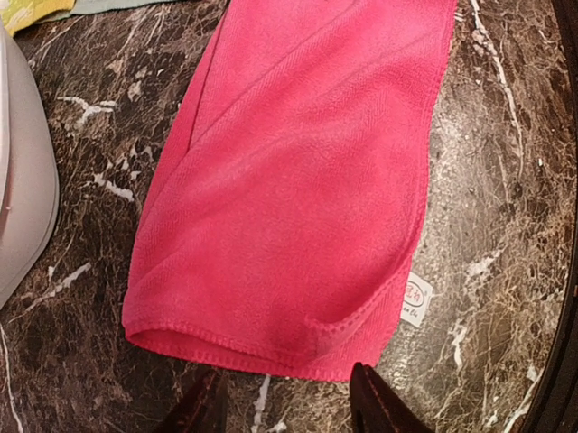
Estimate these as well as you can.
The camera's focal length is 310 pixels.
Looking through the camera, pixel <263, 366> is about 14.3 cm away.
Pixel <293, 251> is at a depth of 15.2 cm.
The z-distance from the camera to pixel <448, 401> is 14.8 cm.
